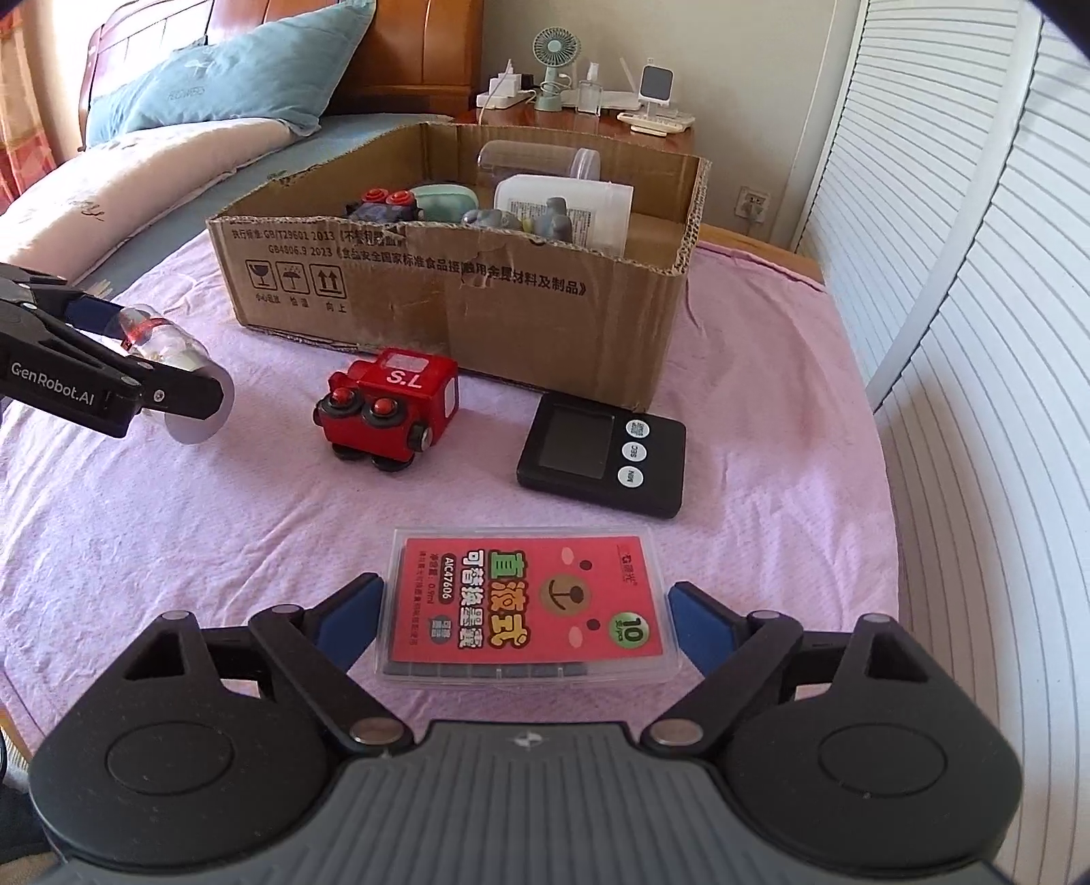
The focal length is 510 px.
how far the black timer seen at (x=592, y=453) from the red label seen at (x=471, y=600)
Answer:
approx. 4.0 inches
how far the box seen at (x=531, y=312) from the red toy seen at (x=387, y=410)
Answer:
approx. 2.8 inches
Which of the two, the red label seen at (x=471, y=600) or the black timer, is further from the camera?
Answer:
the black timer
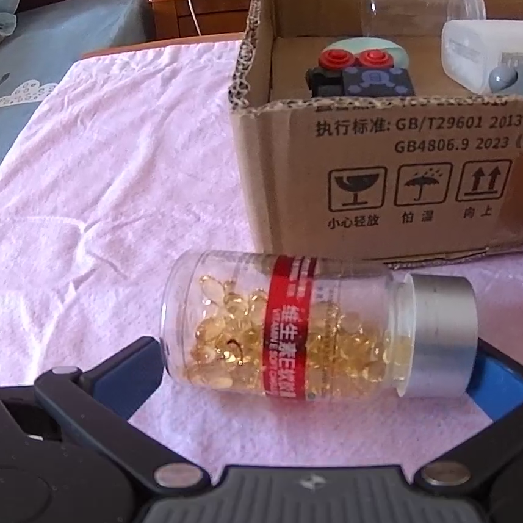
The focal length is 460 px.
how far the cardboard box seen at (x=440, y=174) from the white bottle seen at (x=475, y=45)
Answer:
approx. 5.6 inches
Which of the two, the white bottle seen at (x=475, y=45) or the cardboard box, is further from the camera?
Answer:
the white bottle
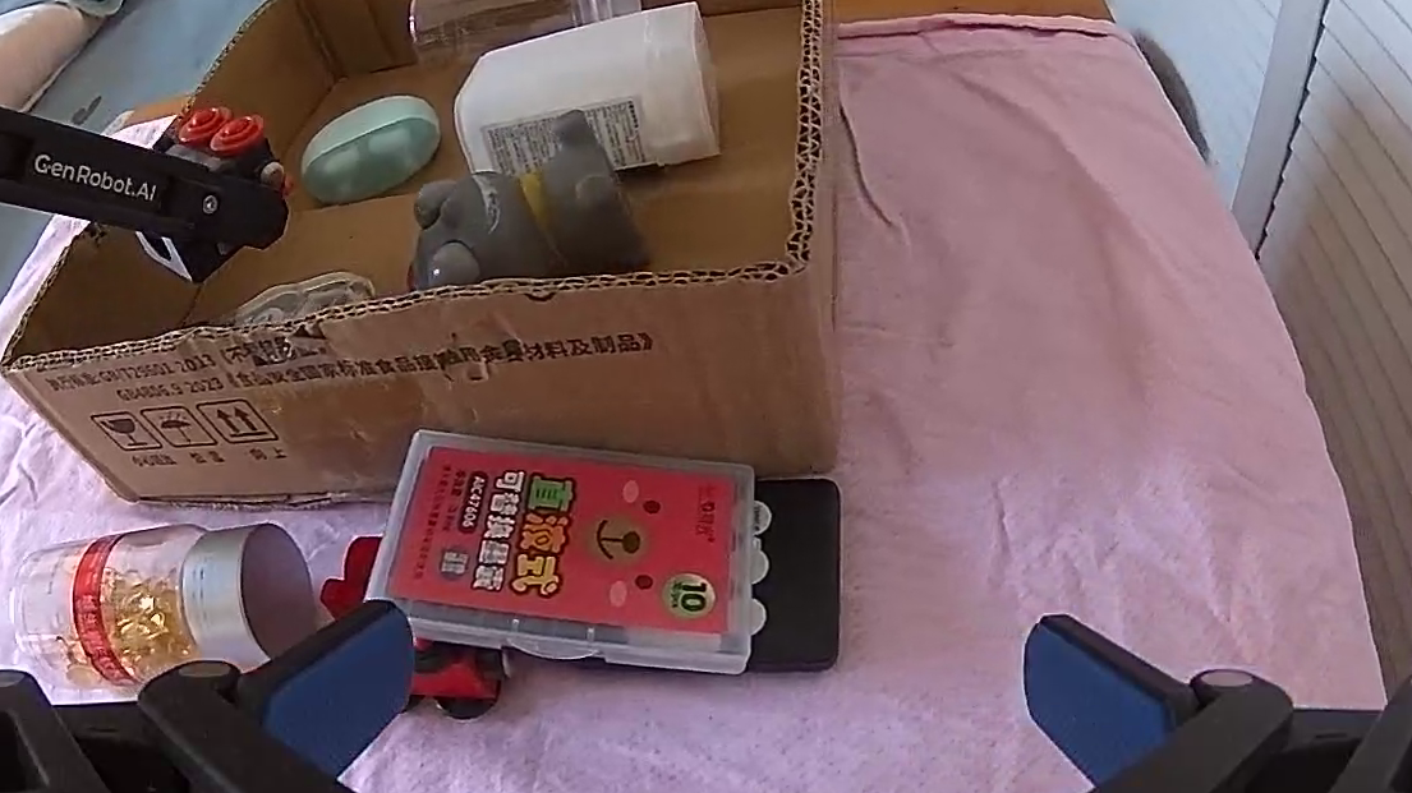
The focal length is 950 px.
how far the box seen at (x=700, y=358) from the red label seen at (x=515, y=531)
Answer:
approx. 2.4 inches
